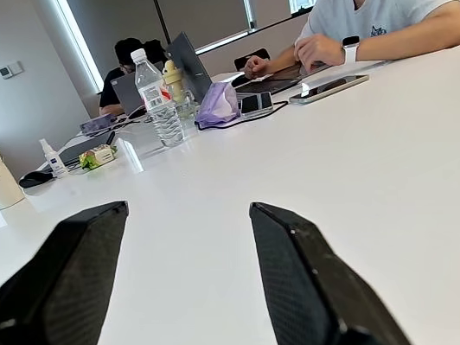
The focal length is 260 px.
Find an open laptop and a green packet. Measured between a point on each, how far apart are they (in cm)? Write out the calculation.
Open laptop: at (187, 58), depth ≈ 81.6 cm
Green packet: at (98, 156), depth ≈ 72.1 cm
Gap in the image plane ≈ 40.0 cm
Depth gap = 81.6 - 72.1 = 9.5 cm
Total distance = √(gap in the image plane² + depth gap²) = √(40.0² + 9.5²) = 41.1 cm
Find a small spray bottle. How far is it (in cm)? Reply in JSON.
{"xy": [53, 159], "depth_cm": 74.3}
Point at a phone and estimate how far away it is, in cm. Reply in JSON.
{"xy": [332, 89], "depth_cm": 58.5}
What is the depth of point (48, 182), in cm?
77.2
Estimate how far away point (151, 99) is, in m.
0.600
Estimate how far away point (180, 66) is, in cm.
87.6
